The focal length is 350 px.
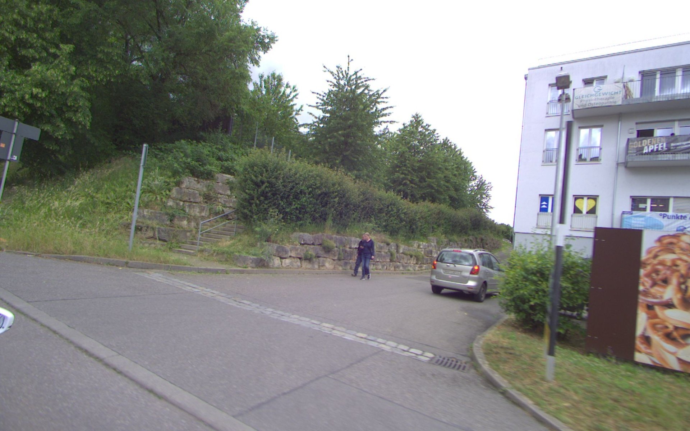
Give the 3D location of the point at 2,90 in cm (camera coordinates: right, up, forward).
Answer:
(-1110, 419, 1144)

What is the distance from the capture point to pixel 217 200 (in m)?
14.6

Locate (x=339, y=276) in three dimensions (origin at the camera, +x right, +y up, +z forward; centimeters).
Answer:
(-27, -184, 1335)

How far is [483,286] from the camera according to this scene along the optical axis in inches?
442

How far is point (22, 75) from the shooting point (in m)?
12.0

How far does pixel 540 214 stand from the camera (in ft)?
81.8

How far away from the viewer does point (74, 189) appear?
12.1 m

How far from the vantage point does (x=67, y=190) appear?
1313 cm

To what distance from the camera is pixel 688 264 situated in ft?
18.0

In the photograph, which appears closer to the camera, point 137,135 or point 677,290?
point 677,290

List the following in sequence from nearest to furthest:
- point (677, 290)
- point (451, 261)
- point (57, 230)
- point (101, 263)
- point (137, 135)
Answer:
point (677, 290) < point (101, 263) < point (57, 230) < point (451, 261) < point (137, 135)

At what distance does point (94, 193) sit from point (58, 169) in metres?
4.34

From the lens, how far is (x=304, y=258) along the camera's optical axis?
1258 cm

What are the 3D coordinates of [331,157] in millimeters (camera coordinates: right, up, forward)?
(-1013, 4475, 24374)

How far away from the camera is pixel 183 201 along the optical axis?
1351 centimetres

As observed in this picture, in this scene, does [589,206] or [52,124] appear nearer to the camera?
[52,124]

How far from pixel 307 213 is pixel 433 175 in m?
24.1

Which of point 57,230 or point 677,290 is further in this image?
point 57,230

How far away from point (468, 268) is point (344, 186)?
649 centimetres

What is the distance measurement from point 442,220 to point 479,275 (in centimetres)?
1809

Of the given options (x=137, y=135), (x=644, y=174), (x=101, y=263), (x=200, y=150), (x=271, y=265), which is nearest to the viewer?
(x=101, y=263)

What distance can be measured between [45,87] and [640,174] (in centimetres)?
3012

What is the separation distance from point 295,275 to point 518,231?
19774mm
